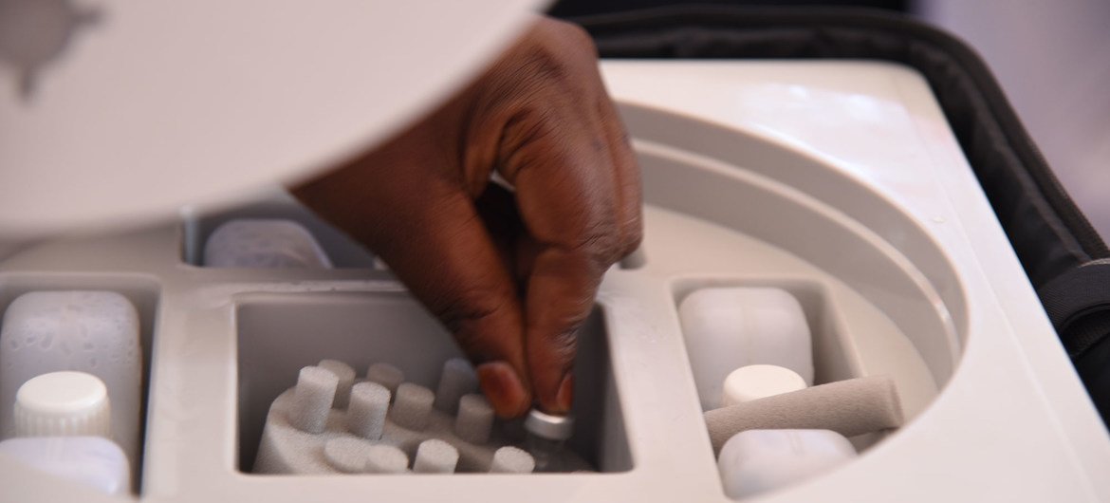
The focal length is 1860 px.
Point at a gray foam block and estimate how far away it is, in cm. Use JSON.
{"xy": [392, 437], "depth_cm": 61.0}
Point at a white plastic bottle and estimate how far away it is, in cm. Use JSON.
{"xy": [743, 335], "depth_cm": 64.1}
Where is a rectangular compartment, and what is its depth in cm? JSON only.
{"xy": [399, 346], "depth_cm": 65.3}
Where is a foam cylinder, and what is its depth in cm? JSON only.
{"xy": [814, 411], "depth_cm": 59.3}
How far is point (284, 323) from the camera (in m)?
0.640
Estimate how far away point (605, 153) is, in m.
0.621
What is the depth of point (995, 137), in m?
0.720
